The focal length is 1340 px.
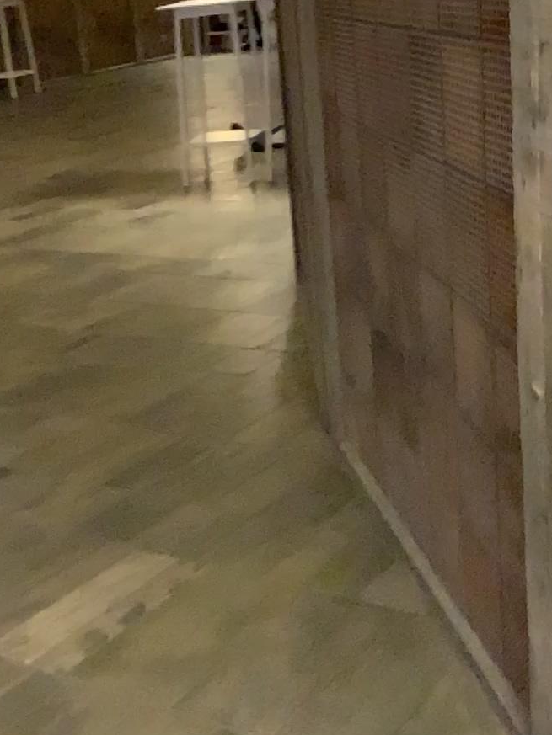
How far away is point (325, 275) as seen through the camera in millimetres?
3776

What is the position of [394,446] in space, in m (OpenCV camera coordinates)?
(0.30, 0.20, 3.42)

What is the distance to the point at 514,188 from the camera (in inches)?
85.5

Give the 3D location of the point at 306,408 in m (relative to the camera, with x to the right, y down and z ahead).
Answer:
(0.10, 0.14, 4.46)

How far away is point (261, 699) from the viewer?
9.32 feet

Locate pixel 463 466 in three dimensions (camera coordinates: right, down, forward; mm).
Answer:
(385, 202, 2800)

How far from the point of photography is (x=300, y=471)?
4.03 m

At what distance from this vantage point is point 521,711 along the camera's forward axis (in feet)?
8.32

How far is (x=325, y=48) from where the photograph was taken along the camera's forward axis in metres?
3.46

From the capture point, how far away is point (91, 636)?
3.16 m

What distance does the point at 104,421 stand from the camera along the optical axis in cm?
457

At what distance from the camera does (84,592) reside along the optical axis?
3378mm
